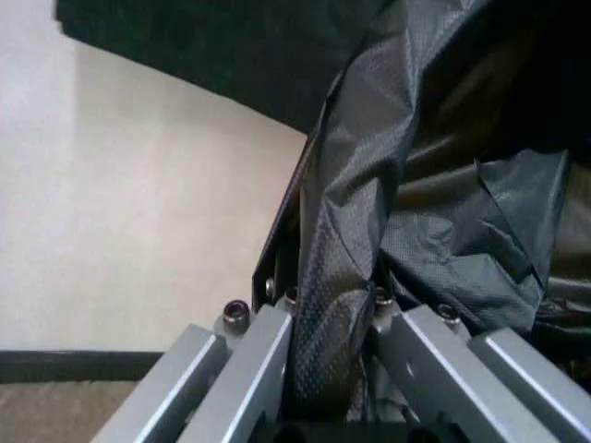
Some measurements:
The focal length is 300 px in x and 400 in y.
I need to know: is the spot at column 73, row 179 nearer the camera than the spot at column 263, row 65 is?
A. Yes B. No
B
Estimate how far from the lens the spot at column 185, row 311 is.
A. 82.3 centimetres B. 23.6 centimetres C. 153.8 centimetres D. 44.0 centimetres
D
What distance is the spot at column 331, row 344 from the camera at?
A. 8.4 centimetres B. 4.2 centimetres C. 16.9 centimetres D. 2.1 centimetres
A
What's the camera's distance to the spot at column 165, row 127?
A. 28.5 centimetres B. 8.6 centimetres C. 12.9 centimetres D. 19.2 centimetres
A
